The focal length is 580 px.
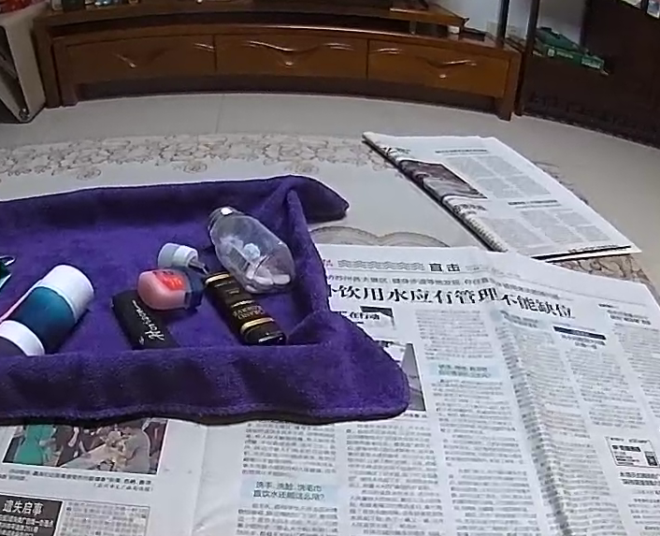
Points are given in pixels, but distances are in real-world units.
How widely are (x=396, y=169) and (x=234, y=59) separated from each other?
166.9 cm

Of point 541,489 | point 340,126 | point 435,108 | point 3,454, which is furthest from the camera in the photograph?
point 435,108

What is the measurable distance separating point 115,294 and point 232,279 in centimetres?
8.2

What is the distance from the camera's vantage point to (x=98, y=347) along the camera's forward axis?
0.338 meters

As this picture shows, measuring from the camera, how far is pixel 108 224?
454 millimetres

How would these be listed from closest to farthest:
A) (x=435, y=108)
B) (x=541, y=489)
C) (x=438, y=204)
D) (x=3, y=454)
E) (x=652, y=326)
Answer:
(x=3, y=454) < (x=541, y=489) < (x=652, y=326) < (x=438, y=204) < (x=435, y=108)

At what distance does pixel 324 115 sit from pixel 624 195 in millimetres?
1081

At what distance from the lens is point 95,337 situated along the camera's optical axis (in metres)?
0.345

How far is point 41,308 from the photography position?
318 millimetres

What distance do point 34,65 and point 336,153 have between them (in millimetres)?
1844

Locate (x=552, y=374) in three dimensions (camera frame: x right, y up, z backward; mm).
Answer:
(153, -63, -368)

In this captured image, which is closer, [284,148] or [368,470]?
[368,470]

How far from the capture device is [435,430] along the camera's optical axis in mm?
318

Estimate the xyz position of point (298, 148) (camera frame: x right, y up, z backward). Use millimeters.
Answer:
(-30, 135, -640)

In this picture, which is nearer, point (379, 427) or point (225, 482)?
point (225, 482)

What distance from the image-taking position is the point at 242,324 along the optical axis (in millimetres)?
354

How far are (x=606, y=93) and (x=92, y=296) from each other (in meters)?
2.563

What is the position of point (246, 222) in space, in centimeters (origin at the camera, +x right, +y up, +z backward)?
(-5.8, 3.3, -40.6)

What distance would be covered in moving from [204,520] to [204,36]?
2065mm

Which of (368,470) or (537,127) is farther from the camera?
(537,127)

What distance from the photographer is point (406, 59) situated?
2.135m

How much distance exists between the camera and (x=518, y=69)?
7.137ft

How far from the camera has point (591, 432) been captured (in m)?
0.329
